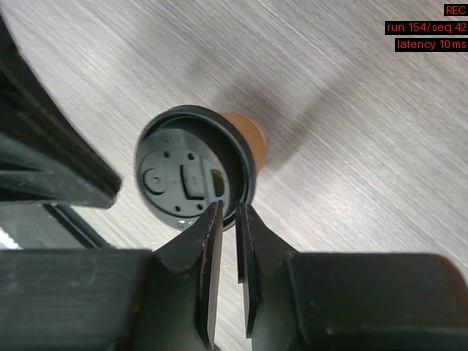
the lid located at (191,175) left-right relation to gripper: left
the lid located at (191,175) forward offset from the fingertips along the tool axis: 3 centimetres
